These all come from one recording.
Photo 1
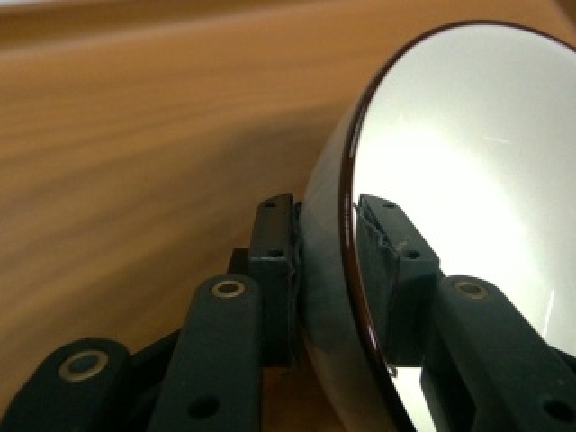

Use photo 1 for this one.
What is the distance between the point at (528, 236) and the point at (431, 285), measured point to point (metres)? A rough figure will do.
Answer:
Around 0.12 m.
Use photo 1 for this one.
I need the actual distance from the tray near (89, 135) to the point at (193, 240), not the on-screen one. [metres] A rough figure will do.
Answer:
Around 0.05 m.
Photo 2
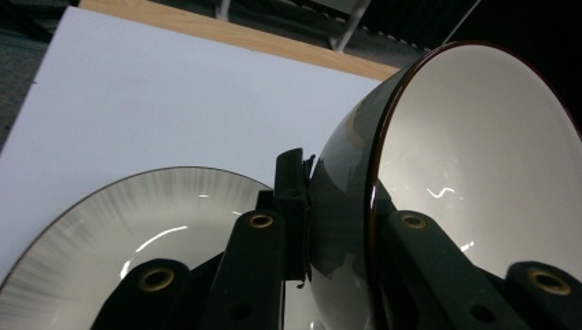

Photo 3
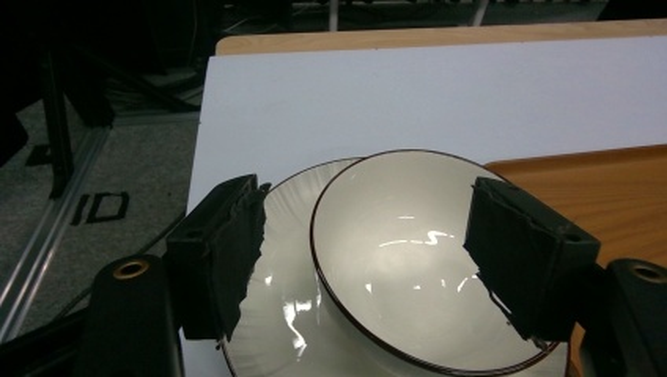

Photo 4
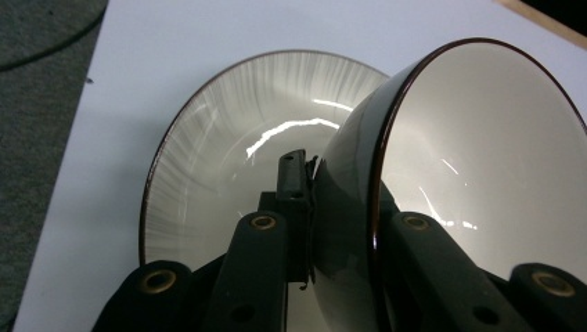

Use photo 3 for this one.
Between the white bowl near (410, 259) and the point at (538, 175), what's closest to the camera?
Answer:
The white bowl near (410, 259).
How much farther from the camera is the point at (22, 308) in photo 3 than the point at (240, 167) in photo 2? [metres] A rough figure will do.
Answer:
0.56 m.
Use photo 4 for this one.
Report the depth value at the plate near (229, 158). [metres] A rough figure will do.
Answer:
Around 0.14 m.
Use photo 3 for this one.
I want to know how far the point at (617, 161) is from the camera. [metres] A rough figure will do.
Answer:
Around 0.29 m.
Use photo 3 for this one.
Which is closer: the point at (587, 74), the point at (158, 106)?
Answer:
The point at (587, 74).
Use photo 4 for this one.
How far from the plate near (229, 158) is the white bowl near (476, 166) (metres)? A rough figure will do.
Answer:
Around 0.14 m.
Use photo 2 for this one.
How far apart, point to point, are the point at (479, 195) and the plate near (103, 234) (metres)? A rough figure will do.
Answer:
Around 0.22 m.
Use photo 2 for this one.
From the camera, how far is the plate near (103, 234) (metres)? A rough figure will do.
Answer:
Around 0.18 m.
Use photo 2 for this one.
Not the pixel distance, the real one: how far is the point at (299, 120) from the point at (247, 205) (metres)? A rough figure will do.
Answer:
Around 0.15 m.
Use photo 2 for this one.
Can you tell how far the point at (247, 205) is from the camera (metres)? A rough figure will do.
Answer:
Around 0.22 m.
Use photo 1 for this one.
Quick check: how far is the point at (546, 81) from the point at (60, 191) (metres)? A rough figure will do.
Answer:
Around 0.16 m.
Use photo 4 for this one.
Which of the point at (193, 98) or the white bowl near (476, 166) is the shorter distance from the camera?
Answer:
The point at (193, 98).
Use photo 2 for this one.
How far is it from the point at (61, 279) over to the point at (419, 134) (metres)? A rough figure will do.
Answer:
Around 0.21 m.
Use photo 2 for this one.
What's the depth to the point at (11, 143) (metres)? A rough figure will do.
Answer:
Around 0.20 m.
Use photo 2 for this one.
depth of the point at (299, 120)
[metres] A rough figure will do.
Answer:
Around 0.34 m.
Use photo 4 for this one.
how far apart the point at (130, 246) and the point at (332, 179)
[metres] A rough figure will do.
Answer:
Around 0.09 m.
